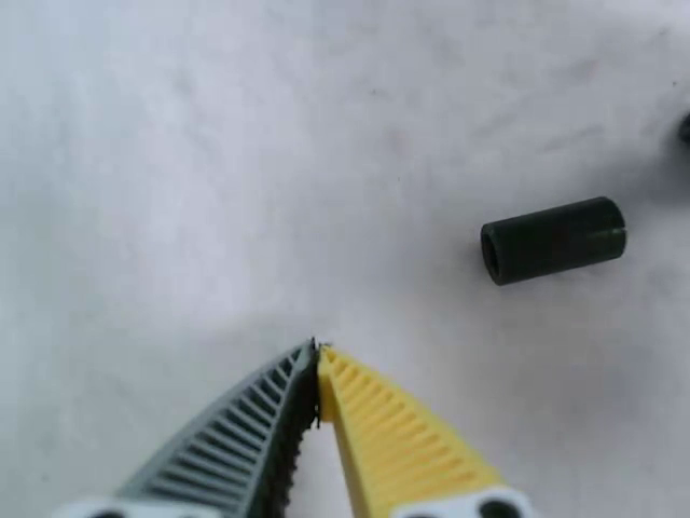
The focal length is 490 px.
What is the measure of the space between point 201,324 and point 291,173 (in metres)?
0.06

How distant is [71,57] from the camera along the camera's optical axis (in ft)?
0.56

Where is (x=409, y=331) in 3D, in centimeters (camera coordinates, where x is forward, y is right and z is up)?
(14.3, 1.8, -2.1)

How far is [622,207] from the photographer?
14.5cm

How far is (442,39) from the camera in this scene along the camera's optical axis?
16.1cm

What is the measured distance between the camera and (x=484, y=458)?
0.441 feet

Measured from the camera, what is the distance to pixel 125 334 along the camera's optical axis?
15.0 centimetres

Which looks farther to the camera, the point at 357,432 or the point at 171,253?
the point at 171,253

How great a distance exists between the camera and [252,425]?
0.09 metres

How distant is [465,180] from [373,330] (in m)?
0.05

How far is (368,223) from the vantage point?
0.493 feet

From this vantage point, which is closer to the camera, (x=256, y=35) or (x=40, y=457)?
(x=40, y=457)

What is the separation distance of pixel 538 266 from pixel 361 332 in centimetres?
5.3

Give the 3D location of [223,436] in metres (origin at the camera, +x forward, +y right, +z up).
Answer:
(0.093, -0.023, -0.034)

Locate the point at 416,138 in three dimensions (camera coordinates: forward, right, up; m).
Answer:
(0.155, 0.022, 0.038)

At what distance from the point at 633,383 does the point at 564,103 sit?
8.6 centimetres

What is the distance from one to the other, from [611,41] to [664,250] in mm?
69

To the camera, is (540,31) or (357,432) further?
(540,31)

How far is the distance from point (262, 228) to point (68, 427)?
8.2 cm

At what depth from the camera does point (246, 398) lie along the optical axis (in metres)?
0.10

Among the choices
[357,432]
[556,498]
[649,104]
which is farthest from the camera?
[649,104]

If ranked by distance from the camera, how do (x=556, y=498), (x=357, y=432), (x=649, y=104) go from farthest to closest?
(x=649, y=104)
(x=556, y=498)
(x=357, y=432)

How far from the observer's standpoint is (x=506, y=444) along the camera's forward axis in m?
0.13
